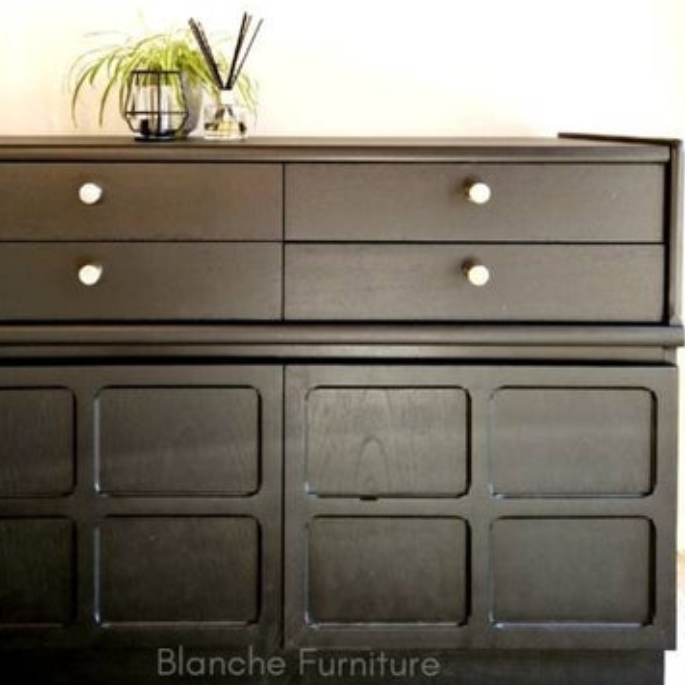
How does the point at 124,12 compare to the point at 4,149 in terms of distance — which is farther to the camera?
the point at 124,12

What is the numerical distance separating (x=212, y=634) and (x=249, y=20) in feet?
3.57

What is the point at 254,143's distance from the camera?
7.73 ft

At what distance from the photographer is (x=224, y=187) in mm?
2296

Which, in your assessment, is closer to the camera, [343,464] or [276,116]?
[343,464]

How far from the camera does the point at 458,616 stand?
92.4 inches

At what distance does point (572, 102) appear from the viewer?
3045 millimetres

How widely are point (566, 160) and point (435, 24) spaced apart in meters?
0.76

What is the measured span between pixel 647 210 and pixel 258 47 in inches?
36.2

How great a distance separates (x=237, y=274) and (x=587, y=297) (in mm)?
502

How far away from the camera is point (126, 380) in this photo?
90.5 inches

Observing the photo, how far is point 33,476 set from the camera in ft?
7.55

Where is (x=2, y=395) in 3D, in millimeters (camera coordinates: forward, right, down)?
(2292, -483, 75)

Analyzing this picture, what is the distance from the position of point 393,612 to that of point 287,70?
43.4 inches

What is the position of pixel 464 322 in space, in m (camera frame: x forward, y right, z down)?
(2.34, 0.17, -0.03)

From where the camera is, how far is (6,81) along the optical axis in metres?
2.96

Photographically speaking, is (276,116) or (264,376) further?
(276,116)

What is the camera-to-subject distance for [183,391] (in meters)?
2.31

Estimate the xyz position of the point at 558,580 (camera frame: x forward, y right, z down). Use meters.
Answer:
(2.36, 0.31, 0.34)

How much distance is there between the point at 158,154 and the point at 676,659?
1118 millimetres

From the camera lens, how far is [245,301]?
7.59ft
